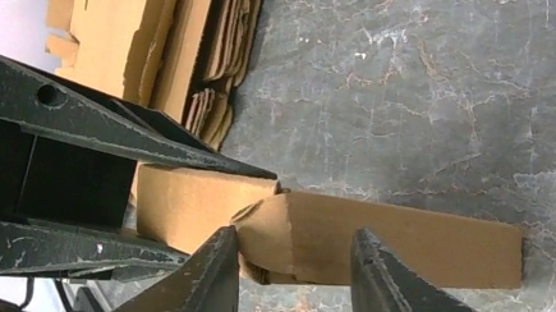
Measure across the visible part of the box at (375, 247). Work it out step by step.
Actual size ≈ 15.1 cm
Edges: (137, 213), (520, 268)
Size in pixels = √((520 - 137)² + (268 - 213)²) = 387 px
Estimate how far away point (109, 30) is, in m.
0.58
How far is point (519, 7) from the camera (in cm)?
25.0
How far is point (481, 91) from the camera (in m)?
0.26
